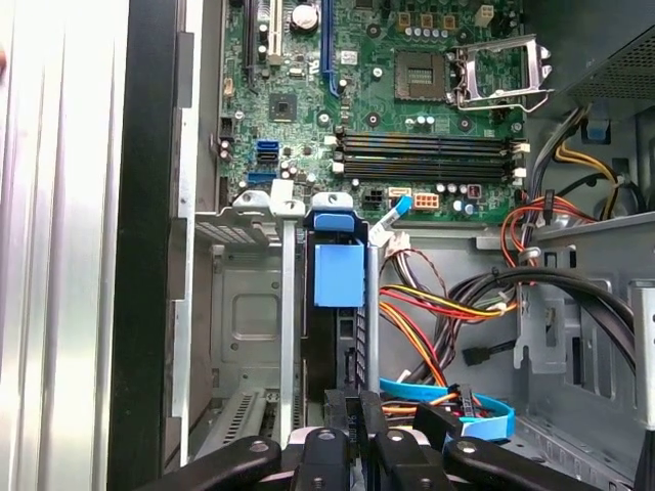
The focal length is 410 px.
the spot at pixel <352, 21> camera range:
32.6 cm
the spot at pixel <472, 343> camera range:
32.7 cm
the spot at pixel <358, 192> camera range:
31.5 cm
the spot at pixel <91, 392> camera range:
31.1 cm
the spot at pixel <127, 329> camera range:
14.7 cm
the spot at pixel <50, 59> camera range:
32.6 cm
